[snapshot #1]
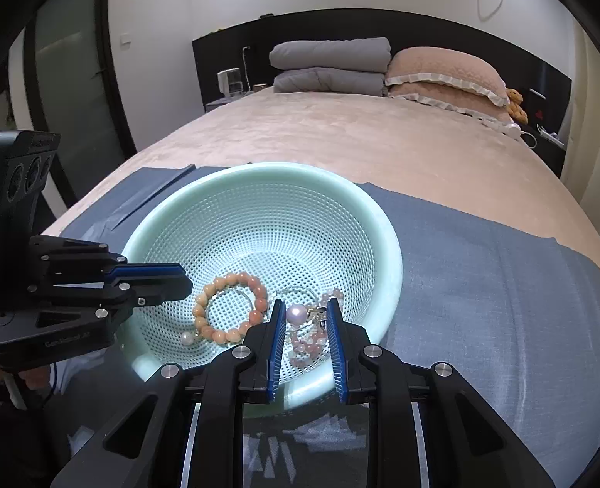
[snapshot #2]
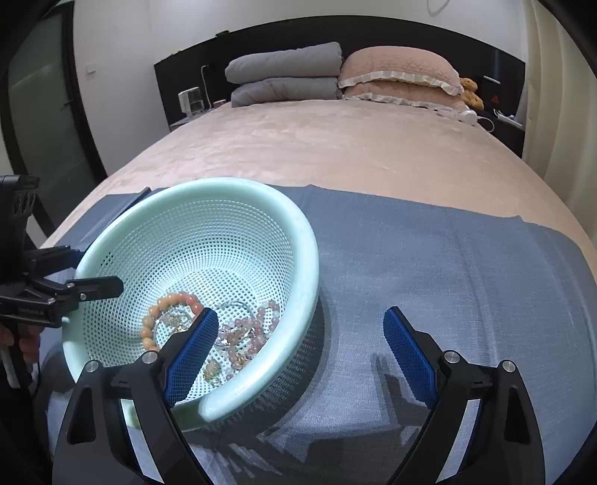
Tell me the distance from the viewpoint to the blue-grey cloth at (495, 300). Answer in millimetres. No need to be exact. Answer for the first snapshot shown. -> Its depth is about 176 mm.
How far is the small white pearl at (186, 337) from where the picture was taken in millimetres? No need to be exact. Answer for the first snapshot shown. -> 165 mm or so.
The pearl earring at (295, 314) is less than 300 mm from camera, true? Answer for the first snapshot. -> yes
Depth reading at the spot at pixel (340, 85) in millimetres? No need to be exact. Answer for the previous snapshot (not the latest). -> 962 mm.
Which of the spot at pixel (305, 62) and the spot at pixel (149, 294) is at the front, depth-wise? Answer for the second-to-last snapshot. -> The spot at pixel (149, 294), it seems.
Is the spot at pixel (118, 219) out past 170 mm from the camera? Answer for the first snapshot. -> yes
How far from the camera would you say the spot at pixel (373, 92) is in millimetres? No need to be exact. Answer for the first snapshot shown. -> Roughly 929 mm.
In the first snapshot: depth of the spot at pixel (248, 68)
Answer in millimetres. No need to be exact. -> I'd estimate 1381 mm.
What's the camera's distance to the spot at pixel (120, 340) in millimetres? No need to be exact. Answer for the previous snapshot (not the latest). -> Depth: 109 mm.
